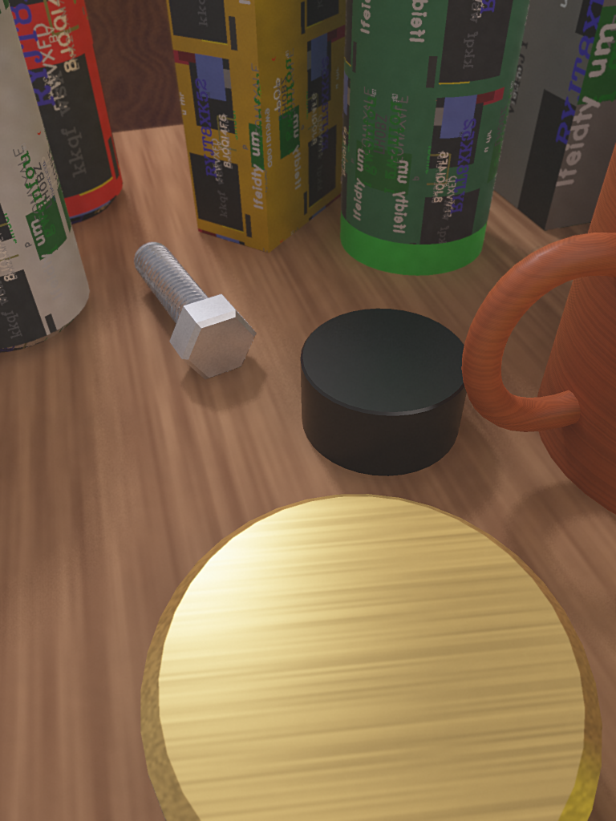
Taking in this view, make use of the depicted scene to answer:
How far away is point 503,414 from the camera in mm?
177

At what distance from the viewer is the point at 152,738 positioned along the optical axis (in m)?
0.11

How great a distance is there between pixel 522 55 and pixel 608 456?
0.692 ft

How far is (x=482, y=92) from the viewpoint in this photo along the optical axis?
0.23m

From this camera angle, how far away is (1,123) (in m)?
0.20

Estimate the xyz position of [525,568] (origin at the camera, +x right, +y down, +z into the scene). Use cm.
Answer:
(4.6, 3.3, 13.6)

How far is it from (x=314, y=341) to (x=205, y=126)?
0.13 metres

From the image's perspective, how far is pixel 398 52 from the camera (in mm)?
226

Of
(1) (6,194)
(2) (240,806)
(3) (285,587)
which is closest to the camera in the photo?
(2) (240,806)

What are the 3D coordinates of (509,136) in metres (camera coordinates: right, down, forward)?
(0.099, -0.135, 0.319)

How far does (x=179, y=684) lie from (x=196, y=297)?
151mm

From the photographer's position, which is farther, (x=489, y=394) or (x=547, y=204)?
(x=547, y=204)

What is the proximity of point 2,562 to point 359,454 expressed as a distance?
10.5 cm

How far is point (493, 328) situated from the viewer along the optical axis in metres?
0.16

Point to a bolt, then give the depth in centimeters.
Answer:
[200, 321], 21.7 centimeters

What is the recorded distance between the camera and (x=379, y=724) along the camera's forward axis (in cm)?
11.2

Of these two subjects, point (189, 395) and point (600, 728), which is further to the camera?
point (189, 395)

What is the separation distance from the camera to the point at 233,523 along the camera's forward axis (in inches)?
7.34
